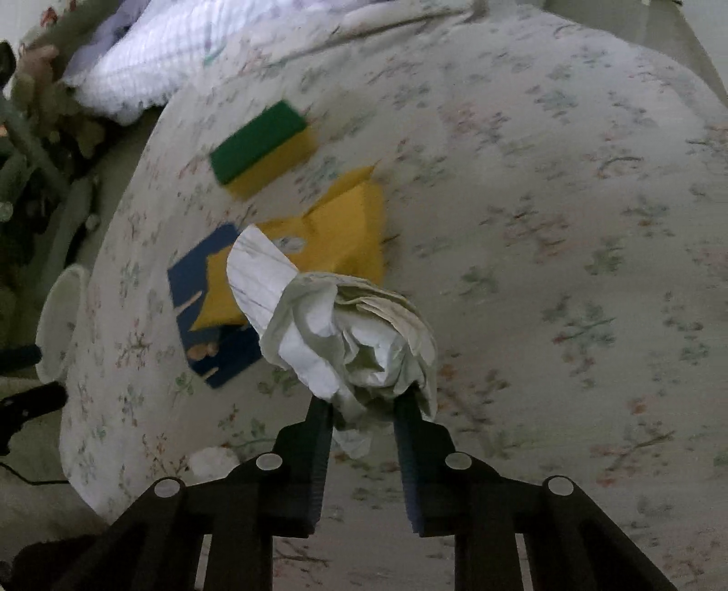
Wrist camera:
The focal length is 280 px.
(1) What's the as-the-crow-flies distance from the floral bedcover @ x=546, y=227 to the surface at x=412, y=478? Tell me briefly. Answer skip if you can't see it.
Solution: Straight line: 0.169 m.
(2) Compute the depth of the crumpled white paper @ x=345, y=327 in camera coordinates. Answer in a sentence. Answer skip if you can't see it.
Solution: The camera is 0.103 m from the crumpled white paper @ x=345, y=327.
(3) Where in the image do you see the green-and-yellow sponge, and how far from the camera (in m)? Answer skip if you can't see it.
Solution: x=262, y=145, 0.208 m
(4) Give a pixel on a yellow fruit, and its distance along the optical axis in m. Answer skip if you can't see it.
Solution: skip
